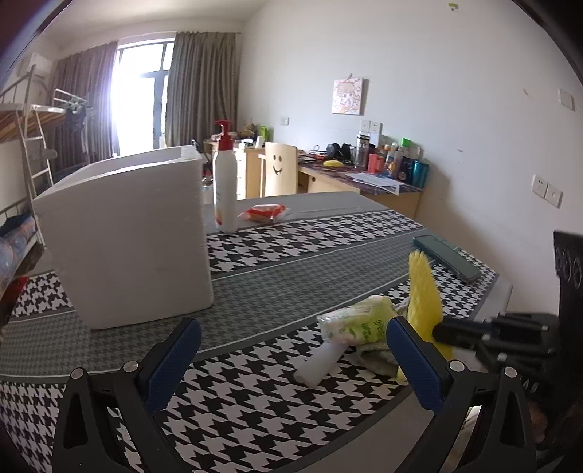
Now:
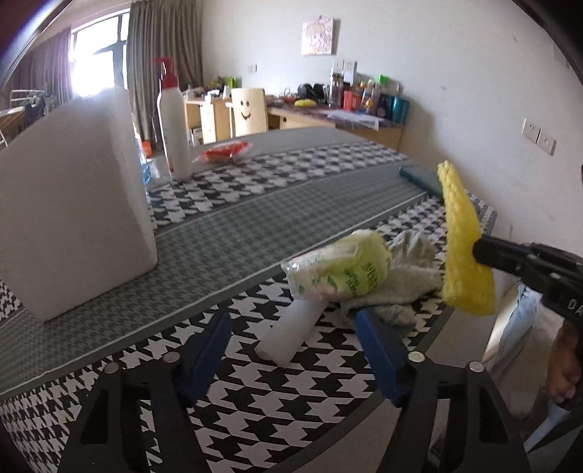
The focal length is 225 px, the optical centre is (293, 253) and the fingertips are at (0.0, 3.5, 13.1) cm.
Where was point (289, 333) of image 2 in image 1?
[318, 365]
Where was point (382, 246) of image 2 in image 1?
[390, 308]
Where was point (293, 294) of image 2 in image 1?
[324, 338]
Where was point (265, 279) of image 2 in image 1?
[301, 327]
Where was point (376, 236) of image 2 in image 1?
[386, 301]
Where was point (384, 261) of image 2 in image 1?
[391, 319]
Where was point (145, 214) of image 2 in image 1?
[207, 260]
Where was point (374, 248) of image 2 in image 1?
[384, 309]
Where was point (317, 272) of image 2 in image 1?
[343, 324]
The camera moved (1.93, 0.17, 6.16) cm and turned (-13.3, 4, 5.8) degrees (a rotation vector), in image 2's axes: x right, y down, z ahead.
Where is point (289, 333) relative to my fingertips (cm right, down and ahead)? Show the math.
Match in image 1: (318, 365)
Lens distortion: too large to triangulate
Depth by eye: about 13.3 cm
Right of the camera: about -0.2 cm
Down from the camera: about 4.9 cm
From the fingertips = (right, down, depth) - fingertips = (-0.2, 4.9, 13.3) - (0.0, 3.5, 13.1) = (-0.2, 1.4, 0.2) cm
Between the fingers? maybe
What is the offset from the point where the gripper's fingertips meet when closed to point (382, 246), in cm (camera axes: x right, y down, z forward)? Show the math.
Match in image 1: (390, 308)
Lens distortion: too large to triangulate
Depth by eye: about 15.2 cm
Right of the camera: about 6.4 cm
Down from the camera: about -0.5 cm
From the fingertips = (right, down, depth) - fingertips = (6.4, -0.5, 15.2) - (0.0, 3.5, 13.1) = (6.4, -4.0, 2.1) cm
Between the fingers? no
